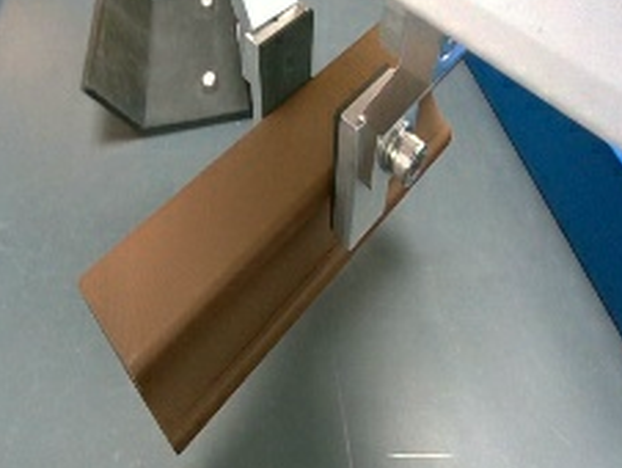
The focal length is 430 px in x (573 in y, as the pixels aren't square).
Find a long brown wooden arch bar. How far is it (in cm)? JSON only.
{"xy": [194, 298], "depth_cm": 11.3}
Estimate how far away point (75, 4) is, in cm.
36.7
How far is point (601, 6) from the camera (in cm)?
5.0
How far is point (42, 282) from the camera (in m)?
0.241
